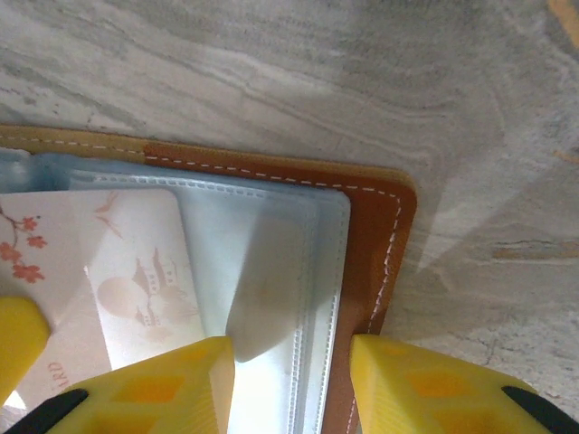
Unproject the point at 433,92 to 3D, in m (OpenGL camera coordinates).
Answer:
(0.025, 0.022, -0.060)

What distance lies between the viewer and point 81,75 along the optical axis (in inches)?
2.88

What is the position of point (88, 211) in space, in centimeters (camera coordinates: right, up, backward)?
(-4.4, 0.1, -7.7)

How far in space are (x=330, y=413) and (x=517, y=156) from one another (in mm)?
83

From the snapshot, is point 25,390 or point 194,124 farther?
point 25,390

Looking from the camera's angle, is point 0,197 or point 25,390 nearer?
point 0,197

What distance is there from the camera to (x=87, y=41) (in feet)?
0.23

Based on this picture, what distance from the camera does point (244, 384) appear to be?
100 mm

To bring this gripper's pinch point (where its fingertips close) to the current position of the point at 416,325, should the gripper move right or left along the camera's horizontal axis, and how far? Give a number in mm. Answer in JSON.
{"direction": "right", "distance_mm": 30}

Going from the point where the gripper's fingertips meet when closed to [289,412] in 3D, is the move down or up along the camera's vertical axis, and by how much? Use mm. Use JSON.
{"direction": "down", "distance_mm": 22}

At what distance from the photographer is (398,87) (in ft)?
0.20

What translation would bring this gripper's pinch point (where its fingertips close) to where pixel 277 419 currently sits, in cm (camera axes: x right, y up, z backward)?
(-0.5, -2.6, -1.2)

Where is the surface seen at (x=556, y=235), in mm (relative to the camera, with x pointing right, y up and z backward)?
(52, -4, -68)

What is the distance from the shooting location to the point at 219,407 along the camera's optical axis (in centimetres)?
7.7

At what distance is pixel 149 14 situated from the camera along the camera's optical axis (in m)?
0.06

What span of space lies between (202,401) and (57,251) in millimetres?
49

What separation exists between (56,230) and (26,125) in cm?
2.7

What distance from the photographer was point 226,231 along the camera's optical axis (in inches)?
3.08

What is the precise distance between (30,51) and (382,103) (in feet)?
0.24

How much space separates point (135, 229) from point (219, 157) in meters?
0.03

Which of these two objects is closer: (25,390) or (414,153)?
(414,153)

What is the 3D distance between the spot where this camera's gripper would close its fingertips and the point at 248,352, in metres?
0.01

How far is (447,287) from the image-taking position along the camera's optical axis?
80mm

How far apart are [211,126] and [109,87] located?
0.02 meters

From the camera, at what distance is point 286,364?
3.68 inches
